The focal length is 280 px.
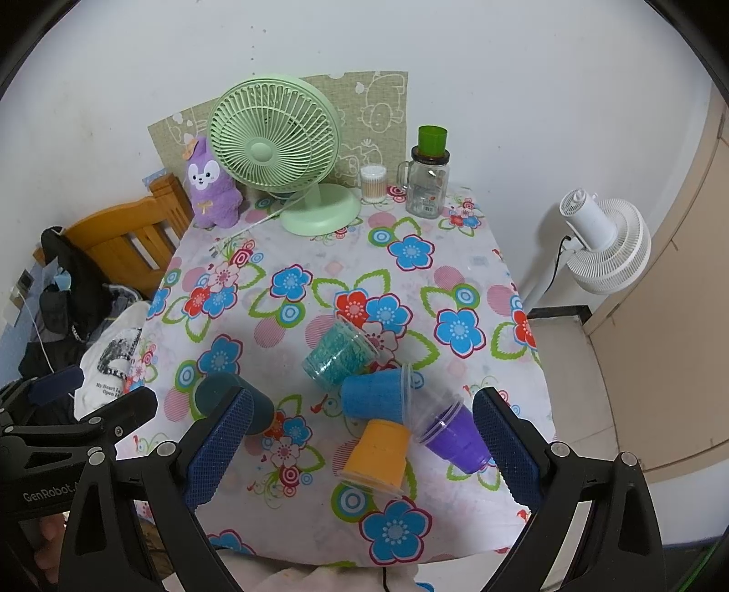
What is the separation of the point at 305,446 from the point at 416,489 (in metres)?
0.150

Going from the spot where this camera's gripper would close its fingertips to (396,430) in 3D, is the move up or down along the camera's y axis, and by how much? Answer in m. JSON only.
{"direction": "down", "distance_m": 0.094}

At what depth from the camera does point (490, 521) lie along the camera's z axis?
0.250m

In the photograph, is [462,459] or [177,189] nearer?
[462,459]

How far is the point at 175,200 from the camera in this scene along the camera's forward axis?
1.808 feet

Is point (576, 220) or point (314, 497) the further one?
point (576, 220)

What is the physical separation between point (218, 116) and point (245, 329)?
1.123ft

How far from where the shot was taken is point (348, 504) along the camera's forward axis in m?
0.282

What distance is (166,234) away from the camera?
68.4 centimetres

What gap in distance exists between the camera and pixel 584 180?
0.556 meters

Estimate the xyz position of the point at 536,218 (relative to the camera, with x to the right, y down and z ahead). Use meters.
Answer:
(0.528, -0.282, 0.696)

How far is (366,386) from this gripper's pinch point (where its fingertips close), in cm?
18.6

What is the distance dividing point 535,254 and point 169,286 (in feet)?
3.518

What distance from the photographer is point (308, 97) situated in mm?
284

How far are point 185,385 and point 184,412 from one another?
46 mm

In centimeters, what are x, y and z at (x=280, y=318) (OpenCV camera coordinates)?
(-12.9, 1.0, 43.3)

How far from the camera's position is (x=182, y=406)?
35.4 cm

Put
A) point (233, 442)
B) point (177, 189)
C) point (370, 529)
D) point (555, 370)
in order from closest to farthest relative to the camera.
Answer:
point (233, 442) < point (370, 529) < point (177, 189) < point (555, 370)

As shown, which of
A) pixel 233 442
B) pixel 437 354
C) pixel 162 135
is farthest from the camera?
pixel 162 135

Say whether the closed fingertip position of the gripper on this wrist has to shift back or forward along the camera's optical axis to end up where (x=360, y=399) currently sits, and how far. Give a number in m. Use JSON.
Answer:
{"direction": "forward", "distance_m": 0.175}

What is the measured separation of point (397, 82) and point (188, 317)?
60.8cm

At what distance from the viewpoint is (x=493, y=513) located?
25.6cm

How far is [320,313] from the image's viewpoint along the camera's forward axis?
43.5cm

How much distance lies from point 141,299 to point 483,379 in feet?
3.651

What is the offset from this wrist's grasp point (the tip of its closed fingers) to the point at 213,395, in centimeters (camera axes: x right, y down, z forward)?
(-15.8, 5.1, 12.8)

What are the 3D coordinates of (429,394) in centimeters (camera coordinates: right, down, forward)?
(8.9, 11.0, 35.5)

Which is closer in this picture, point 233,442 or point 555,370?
point 233,442
